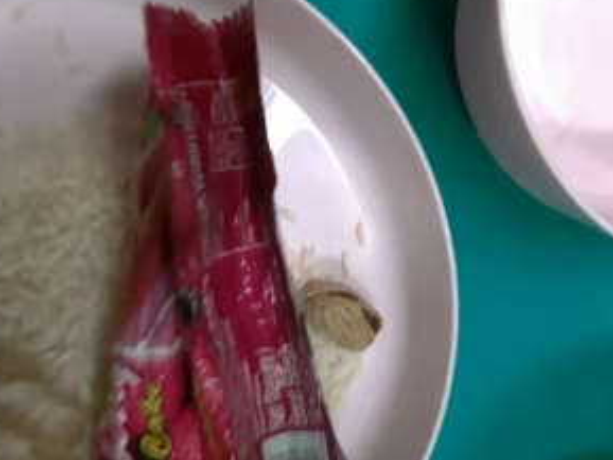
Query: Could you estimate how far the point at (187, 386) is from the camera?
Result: 14.7 centimetres
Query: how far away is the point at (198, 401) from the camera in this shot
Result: 14.6 centimetres
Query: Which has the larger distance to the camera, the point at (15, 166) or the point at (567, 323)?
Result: the point at (567, 323)
